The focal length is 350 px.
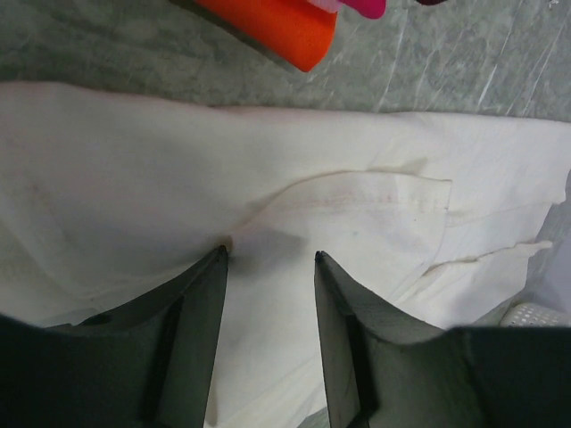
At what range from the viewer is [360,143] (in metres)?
0.19

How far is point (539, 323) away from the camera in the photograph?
1.928 feet

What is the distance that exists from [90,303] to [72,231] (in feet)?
0.12

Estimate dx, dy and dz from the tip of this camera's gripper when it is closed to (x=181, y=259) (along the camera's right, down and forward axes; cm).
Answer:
(-3.9, 0.1, 0.2)

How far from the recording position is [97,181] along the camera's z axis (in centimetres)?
11.5

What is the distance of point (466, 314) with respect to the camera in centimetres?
45.6

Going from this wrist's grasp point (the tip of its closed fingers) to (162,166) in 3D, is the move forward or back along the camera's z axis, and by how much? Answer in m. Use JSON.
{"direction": "back", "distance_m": 0.018}

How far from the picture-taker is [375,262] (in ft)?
0.71

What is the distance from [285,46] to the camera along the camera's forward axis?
0.14m

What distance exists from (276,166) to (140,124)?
67mm

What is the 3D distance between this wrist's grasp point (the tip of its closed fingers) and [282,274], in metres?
0.04

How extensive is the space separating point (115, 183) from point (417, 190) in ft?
0.60

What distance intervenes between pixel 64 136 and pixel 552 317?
0.75 meters

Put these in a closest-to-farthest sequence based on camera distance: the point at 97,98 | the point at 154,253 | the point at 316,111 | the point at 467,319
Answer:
the point at 97,98
the point at 154,253
the point at 316,111
the point at 467,319

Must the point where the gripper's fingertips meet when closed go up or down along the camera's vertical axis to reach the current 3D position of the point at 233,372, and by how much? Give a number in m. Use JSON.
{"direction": "down", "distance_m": 0.071}

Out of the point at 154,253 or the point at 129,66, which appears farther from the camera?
the point at 154,253

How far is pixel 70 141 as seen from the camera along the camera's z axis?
10.4cm

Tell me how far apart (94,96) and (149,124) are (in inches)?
0.74

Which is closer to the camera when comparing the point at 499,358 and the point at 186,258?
the point at 499,358

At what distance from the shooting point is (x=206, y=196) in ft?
0.49

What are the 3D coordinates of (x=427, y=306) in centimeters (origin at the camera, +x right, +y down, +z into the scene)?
(14.9, 9.4, 36.1)

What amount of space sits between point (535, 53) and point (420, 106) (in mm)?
170

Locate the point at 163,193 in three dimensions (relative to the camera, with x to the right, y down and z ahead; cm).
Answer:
(-4.7, -0.9, 13.5)

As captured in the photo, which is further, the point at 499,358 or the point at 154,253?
the point at 154,253

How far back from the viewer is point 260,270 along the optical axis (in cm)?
18.1

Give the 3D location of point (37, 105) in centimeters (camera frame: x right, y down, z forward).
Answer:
(-6.9, -3.1, 9.6)

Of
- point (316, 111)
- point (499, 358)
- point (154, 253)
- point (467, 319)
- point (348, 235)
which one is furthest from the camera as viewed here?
point (467, 319)
